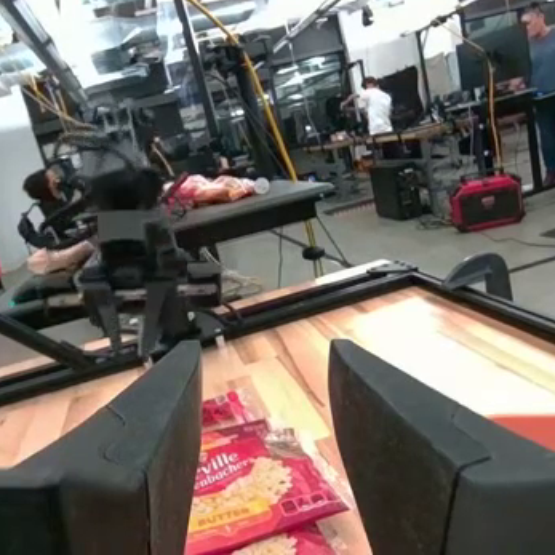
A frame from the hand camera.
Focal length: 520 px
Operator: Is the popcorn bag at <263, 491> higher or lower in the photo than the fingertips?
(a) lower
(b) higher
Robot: a
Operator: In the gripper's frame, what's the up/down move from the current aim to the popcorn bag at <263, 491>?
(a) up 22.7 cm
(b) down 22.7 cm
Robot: b
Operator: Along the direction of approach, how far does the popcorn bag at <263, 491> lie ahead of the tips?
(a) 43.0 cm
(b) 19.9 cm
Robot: b
